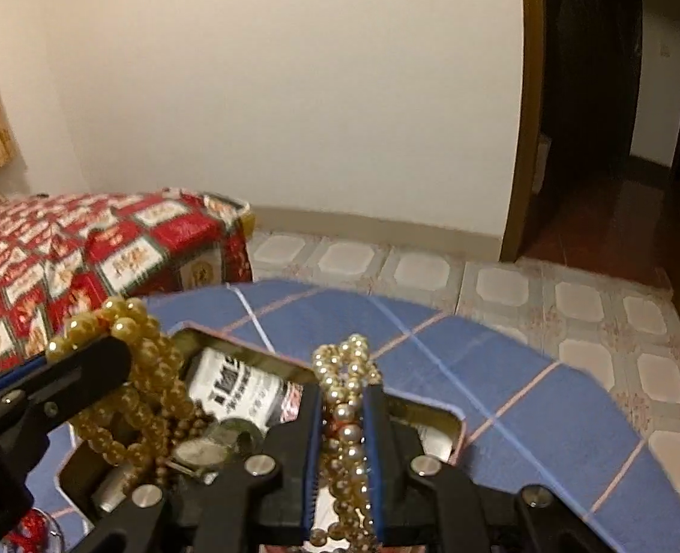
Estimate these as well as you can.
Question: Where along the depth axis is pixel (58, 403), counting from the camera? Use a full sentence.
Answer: Pixel (58, 403) sits 8 cm from the camera.

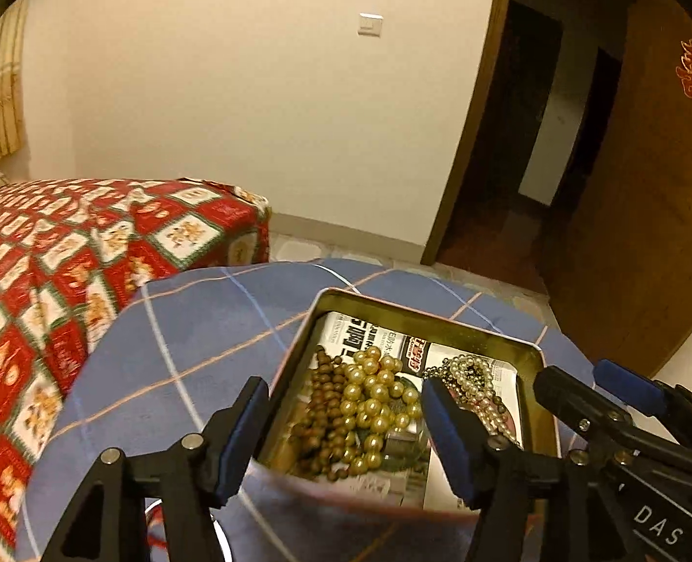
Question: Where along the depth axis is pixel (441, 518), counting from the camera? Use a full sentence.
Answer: Pixel (441, 518) sits 12 cm from the camera.

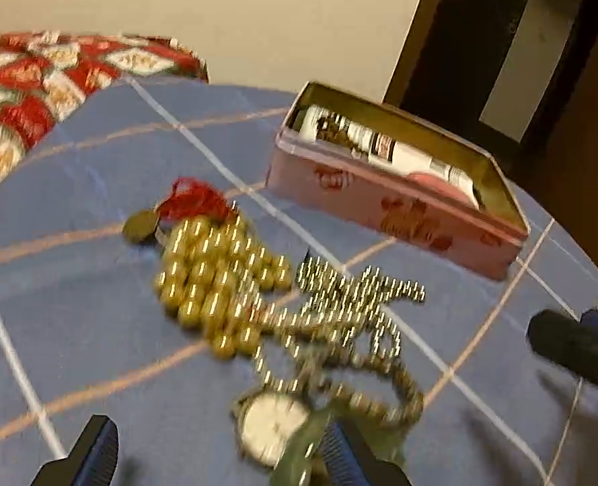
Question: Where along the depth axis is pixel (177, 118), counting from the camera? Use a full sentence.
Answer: Pixel (177, 118) sits 33 cm from the camera.

